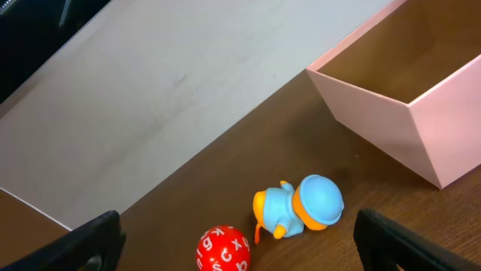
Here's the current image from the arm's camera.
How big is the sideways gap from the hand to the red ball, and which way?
Around 1.9 cm to the left.

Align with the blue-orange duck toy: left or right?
Confirmed: right.

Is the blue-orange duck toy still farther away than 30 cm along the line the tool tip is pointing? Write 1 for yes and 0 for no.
0

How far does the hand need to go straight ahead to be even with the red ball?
Approximately 10.7 cm.

